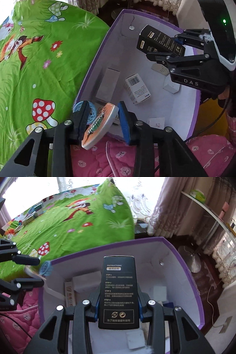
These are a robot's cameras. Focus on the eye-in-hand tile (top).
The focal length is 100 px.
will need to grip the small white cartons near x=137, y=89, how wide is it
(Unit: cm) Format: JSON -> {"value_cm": 4.8}
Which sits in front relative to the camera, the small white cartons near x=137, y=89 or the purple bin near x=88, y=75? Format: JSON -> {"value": "purple bin"}
